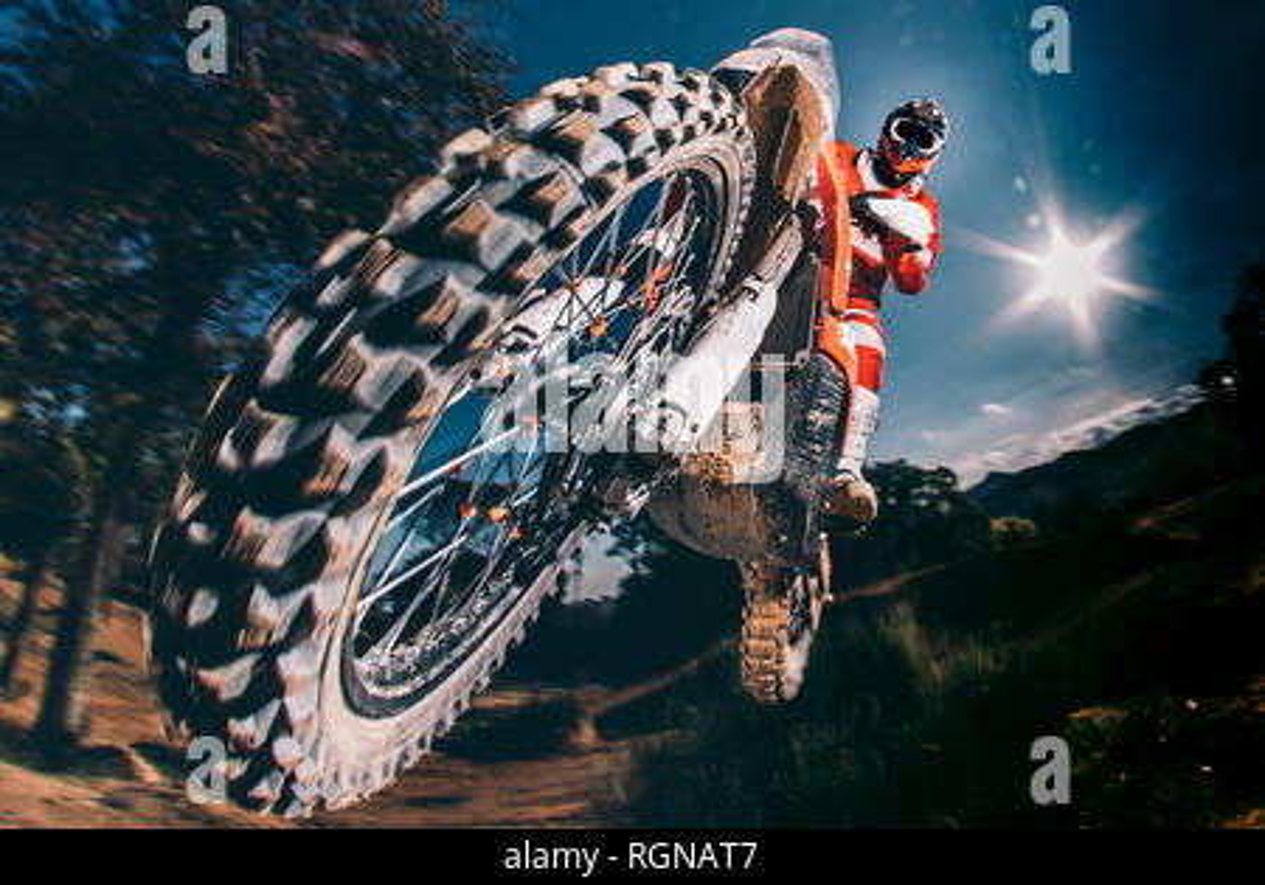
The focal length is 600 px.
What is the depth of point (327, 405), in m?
0.900
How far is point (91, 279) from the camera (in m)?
2.523
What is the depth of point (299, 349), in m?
0.936
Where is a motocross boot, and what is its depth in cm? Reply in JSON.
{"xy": [847, 470], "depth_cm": 188.9}
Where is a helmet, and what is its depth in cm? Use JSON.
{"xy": [912, 139], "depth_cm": 189.5}
